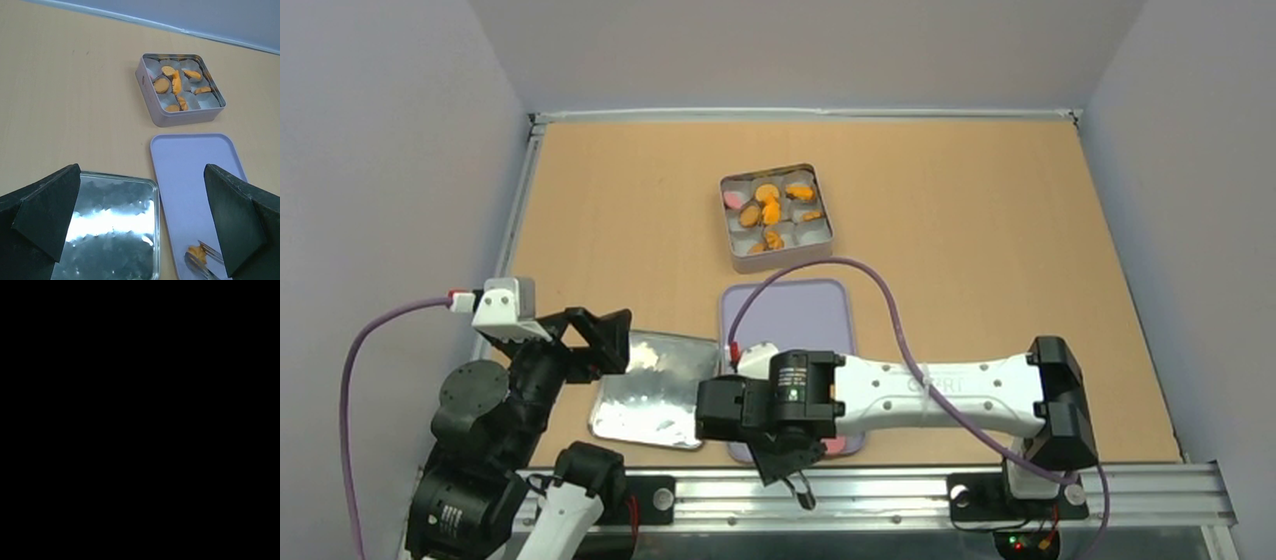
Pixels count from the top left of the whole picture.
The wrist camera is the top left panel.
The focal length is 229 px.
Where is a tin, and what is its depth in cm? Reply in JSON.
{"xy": [178, 118], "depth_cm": 52.1}
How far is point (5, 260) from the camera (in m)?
0.07
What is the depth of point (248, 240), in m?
0.09
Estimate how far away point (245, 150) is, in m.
0.58
